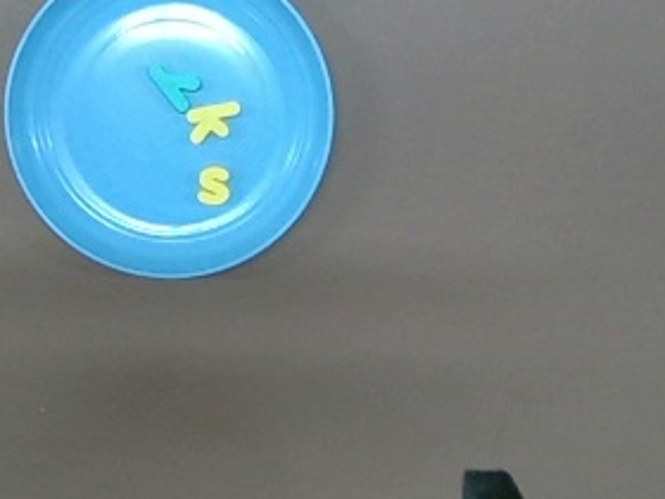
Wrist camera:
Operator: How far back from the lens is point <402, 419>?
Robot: The camera is 0.624 m from point <402, 419>.
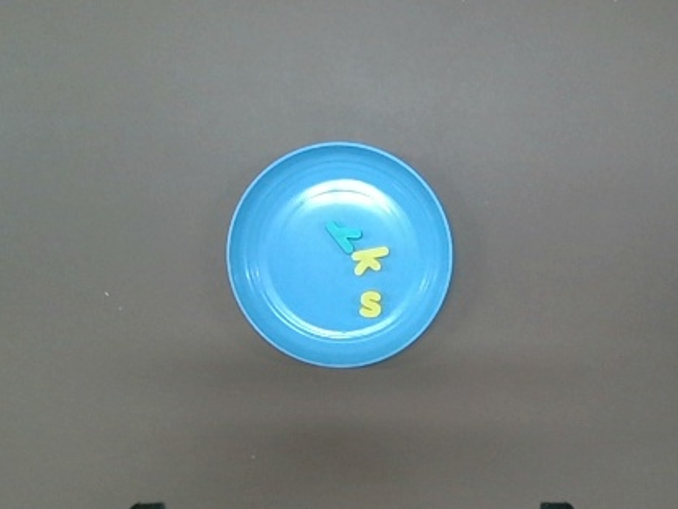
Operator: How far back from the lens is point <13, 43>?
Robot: The camera is 0.584 m from point <13, 43>.
